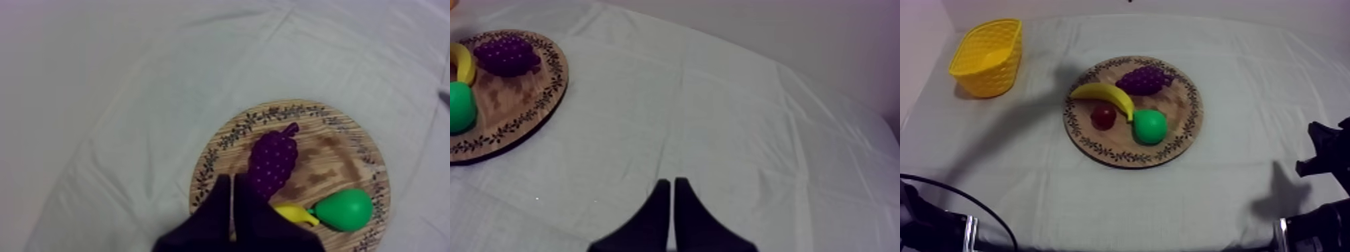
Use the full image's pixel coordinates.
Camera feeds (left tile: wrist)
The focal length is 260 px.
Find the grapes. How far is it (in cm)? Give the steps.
Location: (273, 161)
Endpoints: (250, 153), (295, 165)
Size in pixels = sqrt((295 - 250)**2 + (165 - 153)**2) = 47 px
Real size ~ 6.9 cm
Distance from the camera = focal length * real size / size in pixels = 260 * 6.9 / 47 = 38.2 cm
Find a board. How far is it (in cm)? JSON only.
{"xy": [348, 144], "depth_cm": 38.5}
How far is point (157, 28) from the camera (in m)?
0.514
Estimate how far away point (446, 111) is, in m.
0.364
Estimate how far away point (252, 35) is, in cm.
48.7
